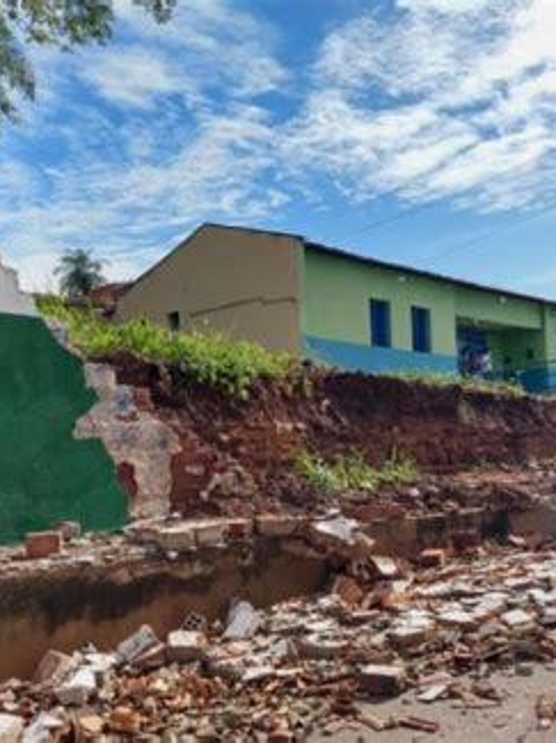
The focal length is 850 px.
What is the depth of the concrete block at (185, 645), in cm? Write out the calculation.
Opposite edges: (165, 645), (205, 645)
Physical span ≈ 26.5 cm
Span in the image = 205 − 165 = 40 px
Distance from the camera = focal length × physical span / span in the image = 850 × 26.5 / 40 = 563.1 cm
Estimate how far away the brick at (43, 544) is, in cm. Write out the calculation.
Opposite edges: (24, 544), (63, 544)
Physical span ≈ 29.8 cm
Span in the image = 63 − 24 = 39 px
Distance from the camera = focal length × physical span / span in the image = 850 × 29.8 / 39 = 649.5 cm
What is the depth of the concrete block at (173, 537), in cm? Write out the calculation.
Opposite edges: (154, 540), (195, 537)
Physical span ≈ 32.7 cm
Span in the image = √((195 − 154)² + (540 − 537)²) = 41 px
Distance from the camera = focal length × physical span / span in the image = 850 × 32.7 / 41 = 677.9 cm
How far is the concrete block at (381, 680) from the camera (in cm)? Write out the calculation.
Opposite edges: (356, 679), (405, 681)
Physical span ≈ 27.8 cm
Span in the image = √((405 − 356)² + (681 − 679)²) = 49 px
Distance from the camera = focal length × physical span / span in the image = 850 × 27.8 / 49 = 482.2 cm
